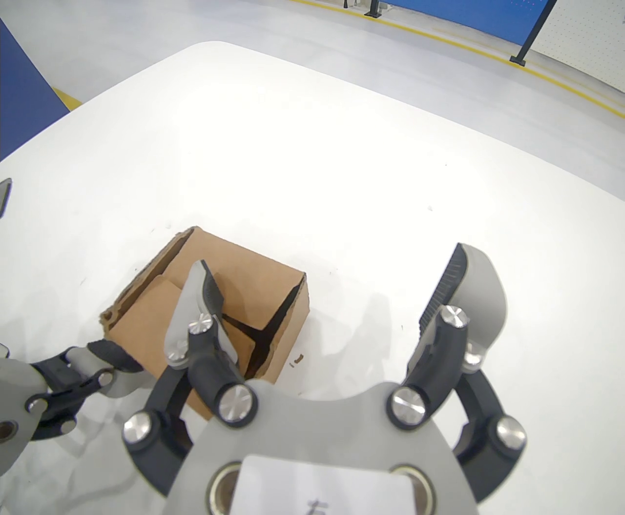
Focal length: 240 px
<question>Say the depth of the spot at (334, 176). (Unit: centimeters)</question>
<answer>28.2 centimeters.</answer>
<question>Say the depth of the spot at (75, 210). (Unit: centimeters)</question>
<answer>23.8 centimeters.</answer>
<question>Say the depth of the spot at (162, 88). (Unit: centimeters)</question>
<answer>36.0 centimeters.</answer>
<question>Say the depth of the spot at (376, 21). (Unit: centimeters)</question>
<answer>229.7 centimeters.</answer>
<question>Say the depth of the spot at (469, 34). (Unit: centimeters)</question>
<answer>211.7 centimeters.</answer>
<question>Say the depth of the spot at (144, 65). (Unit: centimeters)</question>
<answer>174.4 centimeters.</answer>
